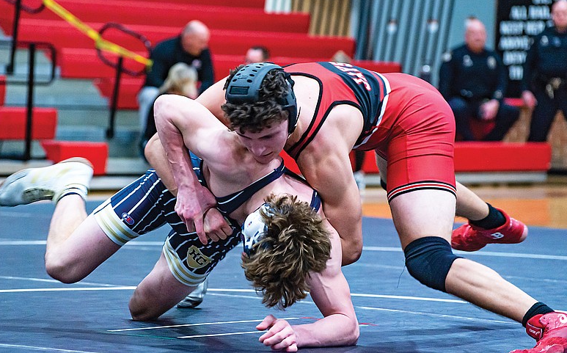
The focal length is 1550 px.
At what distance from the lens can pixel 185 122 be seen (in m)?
4.41

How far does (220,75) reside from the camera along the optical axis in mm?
13920

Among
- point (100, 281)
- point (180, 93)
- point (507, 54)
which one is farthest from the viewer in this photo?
point (507, 54)

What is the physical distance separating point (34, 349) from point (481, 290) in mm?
1178

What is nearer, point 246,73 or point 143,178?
point 246,73

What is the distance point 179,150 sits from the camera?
4.46 meters

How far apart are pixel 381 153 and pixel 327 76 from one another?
69cm

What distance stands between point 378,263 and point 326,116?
8.07 ft

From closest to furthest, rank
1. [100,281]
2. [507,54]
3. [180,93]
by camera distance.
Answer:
[100,281]
[180,93]
[507,54]

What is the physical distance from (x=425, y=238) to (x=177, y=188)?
2.41 ft

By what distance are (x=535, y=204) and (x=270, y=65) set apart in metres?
7.49

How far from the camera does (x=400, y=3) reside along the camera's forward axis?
54.3 feet

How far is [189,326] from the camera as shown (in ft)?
15.5

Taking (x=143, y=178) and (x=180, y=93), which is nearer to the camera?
(x=143, y=178)

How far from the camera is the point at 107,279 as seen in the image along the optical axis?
5989 millimetres

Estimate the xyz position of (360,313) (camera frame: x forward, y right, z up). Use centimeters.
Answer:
(507, 25, -45)

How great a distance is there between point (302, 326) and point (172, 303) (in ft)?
2.64

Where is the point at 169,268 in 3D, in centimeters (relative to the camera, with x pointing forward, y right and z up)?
(473, -35, -28)

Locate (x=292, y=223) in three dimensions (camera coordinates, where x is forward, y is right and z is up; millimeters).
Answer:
(3817, 22, -116)

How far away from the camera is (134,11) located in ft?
48.8

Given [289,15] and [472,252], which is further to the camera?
[289,15]

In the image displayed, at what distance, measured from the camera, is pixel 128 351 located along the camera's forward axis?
4023 millimetres

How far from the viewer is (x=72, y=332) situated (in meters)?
4.43
